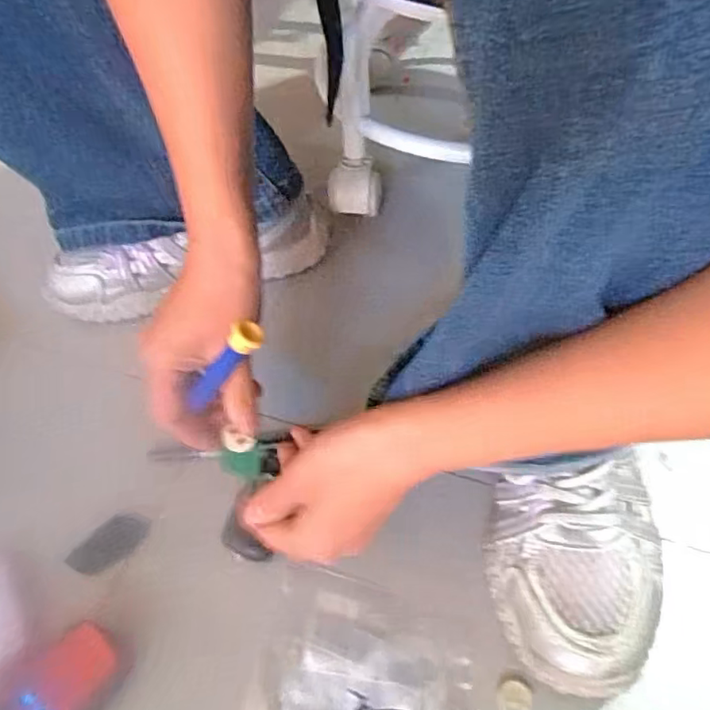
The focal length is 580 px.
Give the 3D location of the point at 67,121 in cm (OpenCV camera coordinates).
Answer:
(-19.0, -15.5, 38.2)

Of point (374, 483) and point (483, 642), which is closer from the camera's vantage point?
point (374, 483)

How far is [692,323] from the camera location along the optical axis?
0.650 ft

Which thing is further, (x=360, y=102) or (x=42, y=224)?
(x=42, y=224)

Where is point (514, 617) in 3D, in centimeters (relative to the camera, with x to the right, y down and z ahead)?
(8.9, 14.7, 32.9)

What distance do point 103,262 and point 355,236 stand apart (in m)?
0.224

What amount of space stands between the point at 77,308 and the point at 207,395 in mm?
223

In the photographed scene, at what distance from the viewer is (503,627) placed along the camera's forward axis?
34.2cm

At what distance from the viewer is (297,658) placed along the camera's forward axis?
0.345 metres

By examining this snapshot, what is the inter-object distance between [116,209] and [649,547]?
0.406 m

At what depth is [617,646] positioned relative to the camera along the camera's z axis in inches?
11.74

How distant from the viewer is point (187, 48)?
29.4 centimetres

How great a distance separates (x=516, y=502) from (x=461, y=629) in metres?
0.083

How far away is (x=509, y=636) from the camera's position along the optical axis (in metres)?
0.336

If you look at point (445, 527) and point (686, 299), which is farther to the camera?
point (445, 527)

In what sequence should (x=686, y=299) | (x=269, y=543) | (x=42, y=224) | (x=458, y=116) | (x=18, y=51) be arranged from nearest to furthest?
1. (x=686, y=299)
2. (x=269, y=543)
3. (x=18, y=51)
4. (x=458, y=116)
5. (x=42, y=224)

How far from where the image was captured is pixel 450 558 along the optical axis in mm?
366

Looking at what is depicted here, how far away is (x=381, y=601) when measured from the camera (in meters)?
0.358

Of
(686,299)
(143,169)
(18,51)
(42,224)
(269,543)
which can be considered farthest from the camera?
(42,224)

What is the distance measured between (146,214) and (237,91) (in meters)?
0.149

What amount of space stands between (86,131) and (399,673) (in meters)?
0.392

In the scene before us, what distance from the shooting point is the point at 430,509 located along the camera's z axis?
14.90 inches

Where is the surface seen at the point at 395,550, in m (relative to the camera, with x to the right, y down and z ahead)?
(0.025, 0.123, 0.371)
